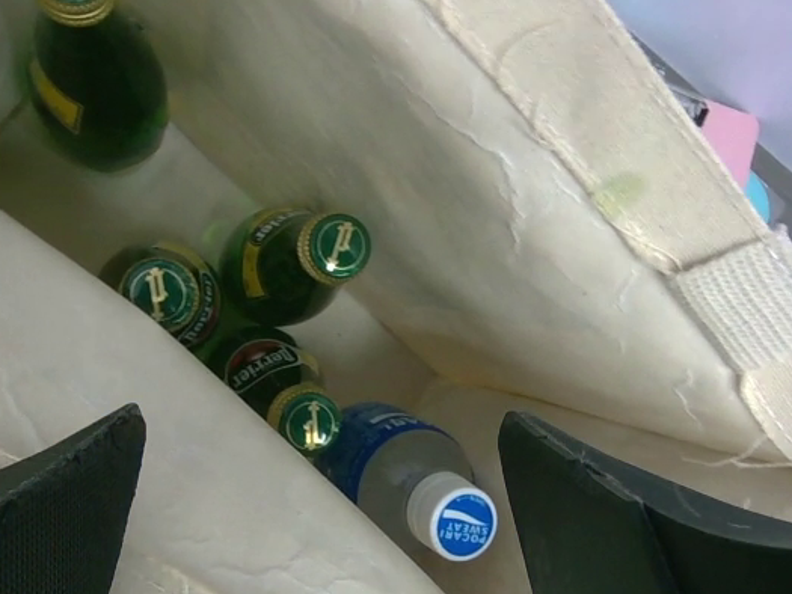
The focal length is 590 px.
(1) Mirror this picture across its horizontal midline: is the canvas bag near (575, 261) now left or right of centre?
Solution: right
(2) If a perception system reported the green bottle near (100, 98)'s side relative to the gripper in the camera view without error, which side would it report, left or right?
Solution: left
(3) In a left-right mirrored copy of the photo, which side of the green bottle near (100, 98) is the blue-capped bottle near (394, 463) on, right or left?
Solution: left
